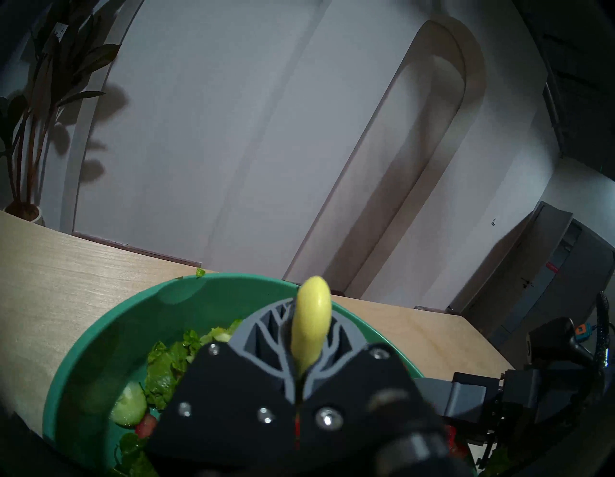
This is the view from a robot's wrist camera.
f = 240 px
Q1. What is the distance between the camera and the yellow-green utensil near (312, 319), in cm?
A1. About 8.3 cm.

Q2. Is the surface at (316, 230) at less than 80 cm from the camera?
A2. No.

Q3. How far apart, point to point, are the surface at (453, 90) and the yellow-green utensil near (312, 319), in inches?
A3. About 86.2 in.

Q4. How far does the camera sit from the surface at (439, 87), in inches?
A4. About 59.4 in.

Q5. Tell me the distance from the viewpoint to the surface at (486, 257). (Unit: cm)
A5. About 299.1 cm.

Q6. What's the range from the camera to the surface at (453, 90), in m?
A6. About 1.555 m.

